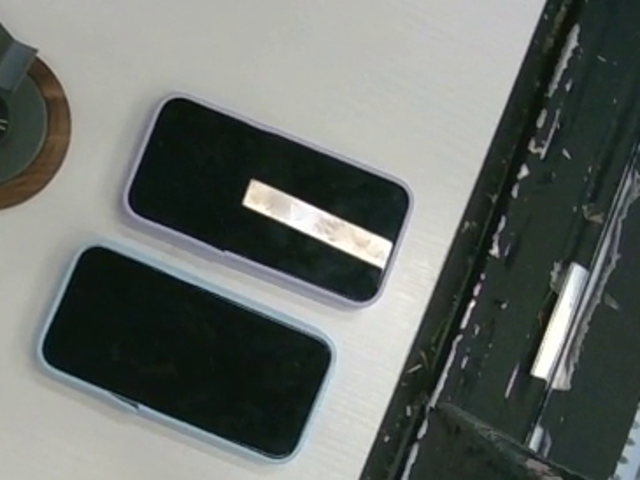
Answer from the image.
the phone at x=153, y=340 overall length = 14.7 cm
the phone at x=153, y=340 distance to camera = 39.9 cm
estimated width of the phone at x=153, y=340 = 7.5 cm
